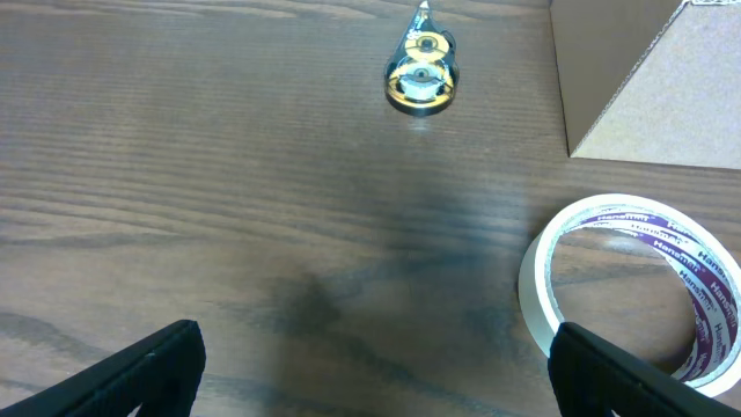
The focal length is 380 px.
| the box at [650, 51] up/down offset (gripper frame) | 2.5 inches up |
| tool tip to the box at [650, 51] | 6.2 inches |
